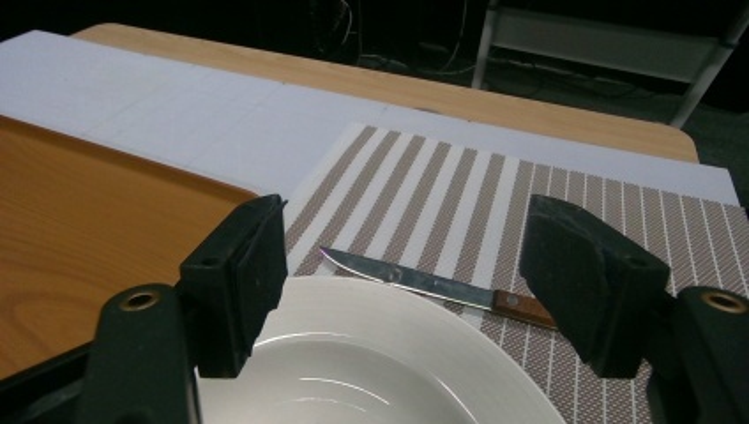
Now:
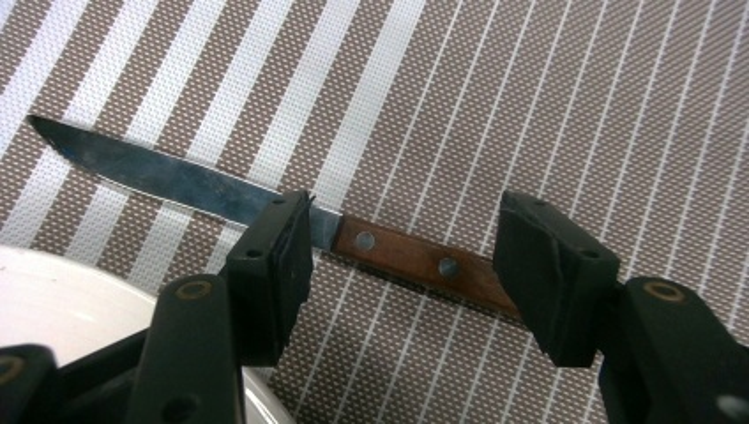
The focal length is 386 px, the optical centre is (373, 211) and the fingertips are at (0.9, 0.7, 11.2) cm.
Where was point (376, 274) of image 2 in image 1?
[520, 323]
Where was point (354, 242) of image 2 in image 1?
[506, 301]
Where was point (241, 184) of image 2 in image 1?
[432, 276]
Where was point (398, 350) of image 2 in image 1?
[545, 374]
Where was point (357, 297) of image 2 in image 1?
[511, 340]
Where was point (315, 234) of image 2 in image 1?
[480, 300]
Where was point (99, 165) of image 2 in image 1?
[356, 267]
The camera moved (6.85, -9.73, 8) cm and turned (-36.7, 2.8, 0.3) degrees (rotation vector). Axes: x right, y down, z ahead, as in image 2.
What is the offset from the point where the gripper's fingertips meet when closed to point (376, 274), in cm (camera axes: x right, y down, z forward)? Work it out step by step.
In image 1: (520, 323)
Lens distortion: small
Corrected for the turn = (520, 323) rotated by (36.7, -2.8, -0.3) degrees = (502, 66)
Parallax in y = 66 - 274 = -208 px
Pixels from centre = 66 - 211 = -145 px
Depth = (focal length * move down - pixels from centre * move ahead) / parallax = (386 * (-9.73) - (-145) * 8) / (-208) = (-3755.78 - (-1160)) / (-208) = -2595.78 / (-208) = 12.5 cm
Right of the camera = (x - centre x) * depth / focal length = (376 - 373) * 12.5 / 386 = 0.1 cm
Down from the camera = (y - centre y) * depth / focal length = (274 - 211) * 12.5 / 386 = 2.0 cm
From the fingertips = (right, down, depth) - fingertips = (0.1, 2.0, 12.5) - (0.9, 0.7, 11.2) = (-0.8, 1.3, 1.3) cm
Between the fingers? maybe
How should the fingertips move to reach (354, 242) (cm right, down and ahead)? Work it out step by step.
In image 1: (506, 301)
Lens distortion: small
Corrected for the turn = (506, 301) rotated by (36.7, -2.8, -0.3) degrees = (492, 42)
Parallax in y = 42 - 242 = -200 px
Pixels from centre = 42 - 211 = -169 px
Depth = (focal length * move down - pixels from centre * move ahead) / parallax = (386 * (-9.73) - (-169) * 8) / (-200) = (-3755.78 - (-1352)) / (-200) = -2403.78 / (-200) = 12.0 cm
Right of the camera = (x - centre x) * depth / focal length = (354 - 373) * 12.0 / 386 = -0.6 cm
Down from the camera = (y - centre y) * depth / focal length = (242 - 211) * 12.0 / 386 = 1.0 cm
From the fingertips = (right, down, depth) - fingertips = (-0.6, 1.0, 12.0) - (0.9, 0.7, 11.2) = (-1.5, 0.3, 0.8) cm
Between the fingers? maybe
